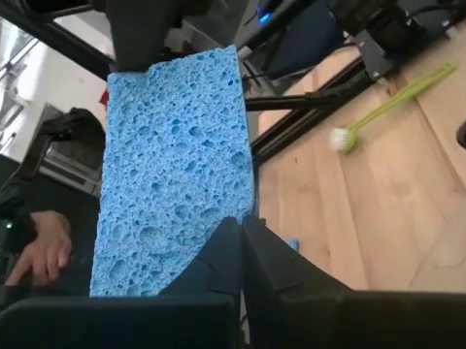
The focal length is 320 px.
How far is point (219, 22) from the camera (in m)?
1.552
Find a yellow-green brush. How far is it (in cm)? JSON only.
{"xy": [343, 140], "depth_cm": 50.6}
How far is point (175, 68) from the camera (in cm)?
14.4
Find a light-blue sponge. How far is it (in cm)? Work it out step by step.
Location: (179, 174)
Endpoints: (103, 166), (252, 179)
Apparent span = sqrt((252 - 103)**2 + (179 - 166)**2) = 150 px
Actual span ~ 6.2 cm
Distance from the camera = focal length * actual span / apparent span = 320 * 6.2 / 150 = 13.2 cm
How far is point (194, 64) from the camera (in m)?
0.142
